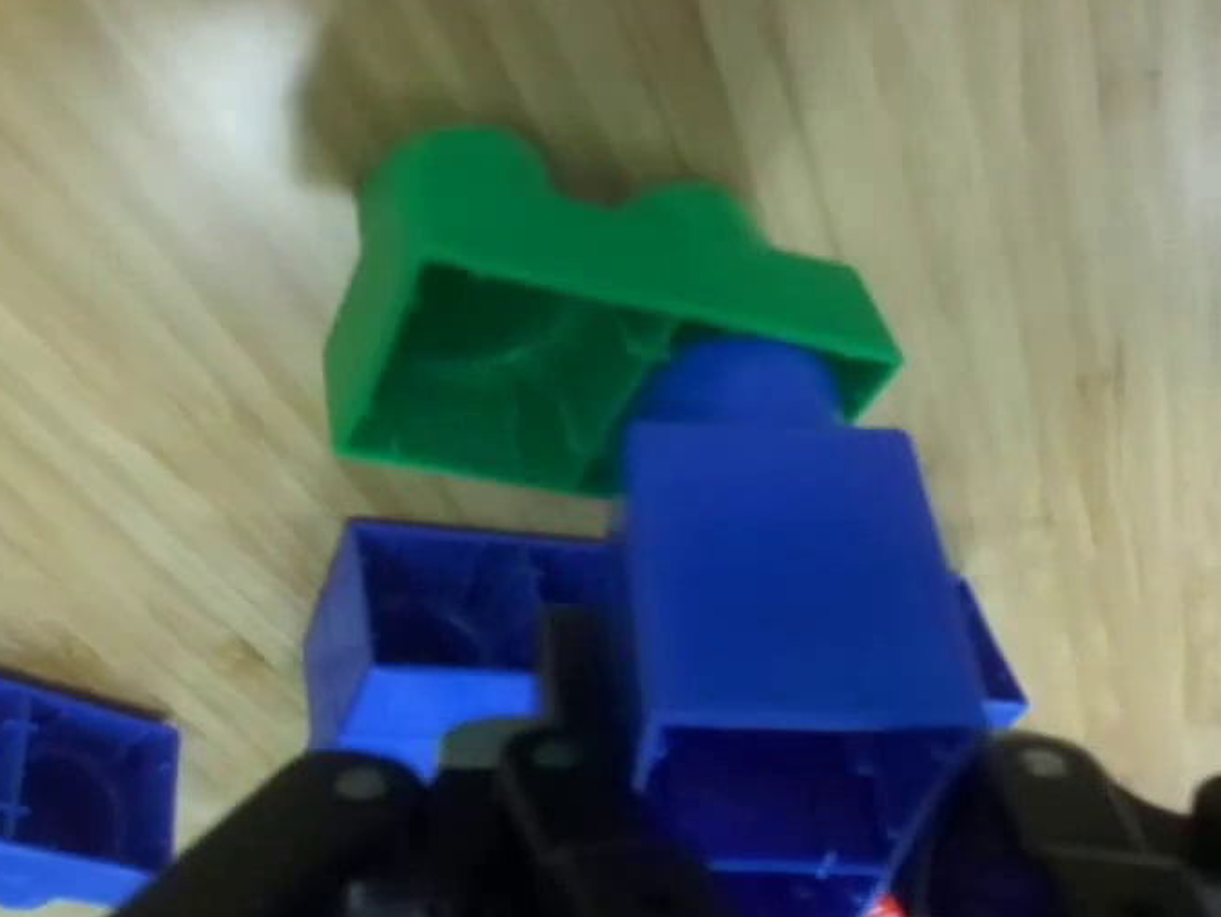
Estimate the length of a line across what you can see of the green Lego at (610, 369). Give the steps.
Real size ≈ 3.9 cm
Edges: (592, 497), (636, 194)
Size in the image = sqrt((636 - 592)^2 + (497 - 194)^2) = 306 px
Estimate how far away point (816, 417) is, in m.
0.16
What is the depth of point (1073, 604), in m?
0.28
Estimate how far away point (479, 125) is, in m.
0.17
